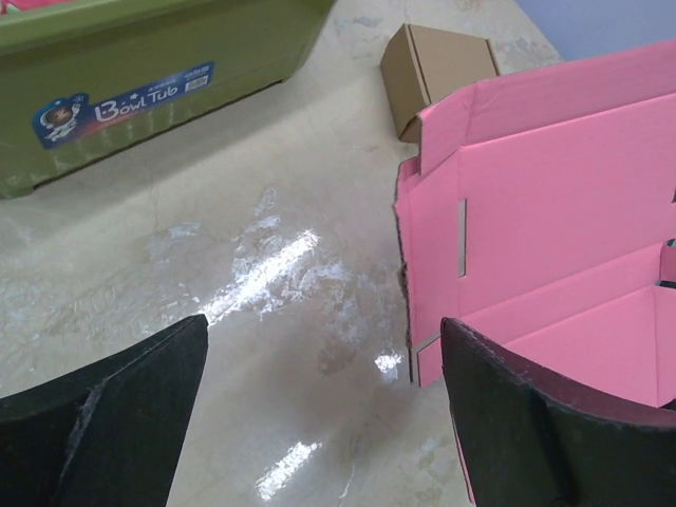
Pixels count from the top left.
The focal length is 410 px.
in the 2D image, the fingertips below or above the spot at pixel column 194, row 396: above
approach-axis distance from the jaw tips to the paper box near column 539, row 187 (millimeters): 51
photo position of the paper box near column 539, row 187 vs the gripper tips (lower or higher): higher
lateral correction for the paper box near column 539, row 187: right
